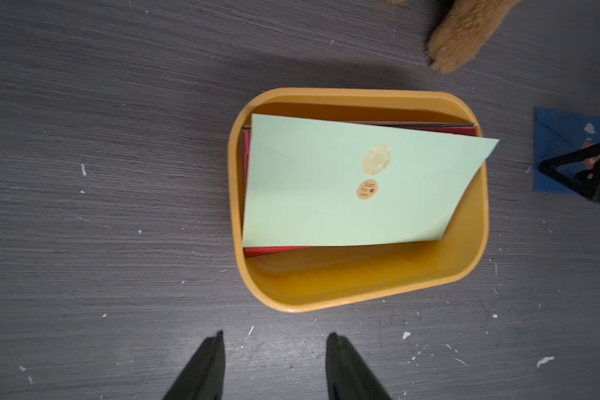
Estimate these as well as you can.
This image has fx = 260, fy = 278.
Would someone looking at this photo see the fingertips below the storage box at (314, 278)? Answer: yes
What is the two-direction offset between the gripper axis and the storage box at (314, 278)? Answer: 4.2 centimetres right and 7.6 centimetres down
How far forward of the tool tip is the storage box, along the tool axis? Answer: 12.5 centimetres
